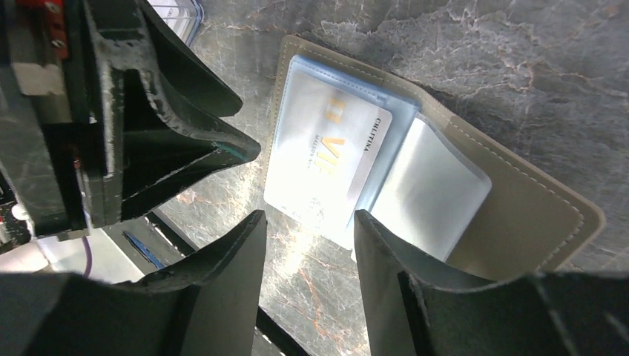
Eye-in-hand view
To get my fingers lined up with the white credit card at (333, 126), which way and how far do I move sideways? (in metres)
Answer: Just about 0.011 m to the right.
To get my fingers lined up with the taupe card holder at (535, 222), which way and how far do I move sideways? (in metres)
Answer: Just about 0.097 m to the right.
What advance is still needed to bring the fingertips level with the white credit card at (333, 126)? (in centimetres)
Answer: That'd be 4.0 cm.
